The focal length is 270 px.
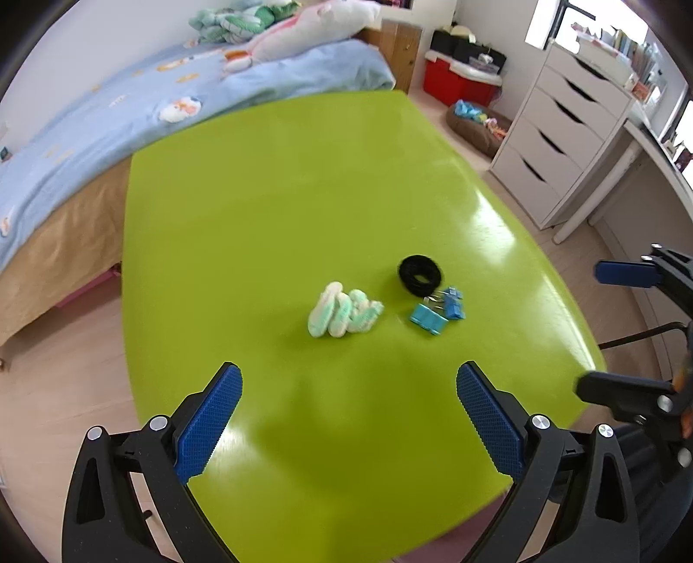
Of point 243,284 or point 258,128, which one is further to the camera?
point 258,128

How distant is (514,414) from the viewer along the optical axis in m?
0.07

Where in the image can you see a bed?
(129, 108)

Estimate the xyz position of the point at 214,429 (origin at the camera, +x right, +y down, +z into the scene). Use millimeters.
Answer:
(-49, 50, 79)

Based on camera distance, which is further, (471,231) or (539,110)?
(539,110)

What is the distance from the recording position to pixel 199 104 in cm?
31.7

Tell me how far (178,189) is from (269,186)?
0.12 meters

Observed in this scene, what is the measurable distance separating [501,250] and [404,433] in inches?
8.22

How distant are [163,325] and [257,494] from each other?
153 mm

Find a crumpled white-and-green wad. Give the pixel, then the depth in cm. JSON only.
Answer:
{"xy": [344, 309], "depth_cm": 17.5}

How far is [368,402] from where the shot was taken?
0.576 feet

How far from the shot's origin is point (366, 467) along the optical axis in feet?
0.51

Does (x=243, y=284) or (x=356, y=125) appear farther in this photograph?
(x=356, y=125)

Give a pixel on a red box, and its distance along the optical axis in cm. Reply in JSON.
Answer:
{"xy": [458, 85], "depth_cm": 105.6}

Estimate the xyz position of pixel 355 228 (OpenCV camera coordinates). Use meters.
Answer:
(0.006, -0.061, 0.241)

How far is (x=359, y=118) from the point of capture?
0.34m

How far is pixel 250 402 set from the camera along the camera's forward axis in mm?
167

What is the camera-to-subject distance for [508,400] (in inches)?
3.02

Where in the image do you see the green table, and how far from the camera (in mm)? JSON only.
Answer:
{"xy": [282, 195], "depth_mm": 253}

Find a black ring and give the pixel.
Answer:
(420, 275)

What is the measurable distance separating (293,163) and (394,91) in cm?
31.2

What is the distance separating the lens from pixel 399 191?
27.1cm
